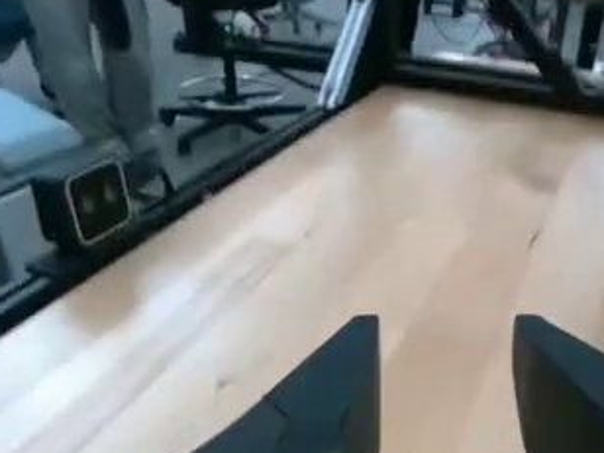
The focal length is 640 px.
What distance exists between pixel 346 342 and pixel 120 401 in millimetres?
233

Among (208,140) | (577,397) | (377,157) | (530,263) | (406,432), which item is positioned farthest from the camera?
(208,140)

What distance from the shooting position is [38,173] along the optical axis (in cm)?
38.2

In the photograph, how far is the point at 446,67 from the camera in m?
0.678

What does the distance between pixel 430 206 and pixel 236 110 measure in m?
1.914

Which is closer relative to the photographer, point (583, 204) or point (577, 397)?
point (577, 397)

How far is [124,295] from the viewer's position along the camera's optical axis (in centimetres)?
37.5

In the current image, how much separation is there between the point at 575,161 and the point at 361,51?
0.257 m

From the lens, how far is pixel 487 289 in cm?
36.2

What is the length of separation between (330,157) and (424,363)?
262mm

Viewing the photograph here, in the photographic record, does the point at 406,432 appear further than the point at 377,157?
No

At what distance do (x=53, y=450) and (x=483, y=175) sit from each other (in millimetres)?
360

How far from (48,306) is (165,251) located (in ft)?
0.250

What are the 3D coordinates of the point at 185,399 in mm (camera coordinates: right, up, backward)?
(-52, -79, -298)

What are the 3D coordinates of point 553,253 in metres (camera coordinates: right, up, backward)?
(0.163, -0.018, -0.393)

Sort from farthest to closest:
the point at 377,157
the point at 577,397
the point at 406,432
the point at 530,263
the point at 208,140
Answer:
1. the point at 208,140
2. the point at 377,157
3. the point at 530,263
4. the point at 406,432
5. the point at 577,397

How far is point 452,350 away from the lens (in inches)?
12.52

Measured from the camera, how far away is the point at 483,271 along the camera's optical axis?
1.241 ft

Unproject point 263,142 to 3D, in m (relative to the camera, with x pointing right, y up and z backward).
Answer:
(-0.030, 0.071, -0.555)

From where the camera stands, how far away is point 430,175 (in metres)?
0.504

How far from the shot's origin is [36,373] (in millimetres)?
320

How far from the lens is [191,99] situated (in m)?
2.428

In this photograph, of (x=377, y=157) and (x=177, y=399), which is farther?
(x=377, y=157)
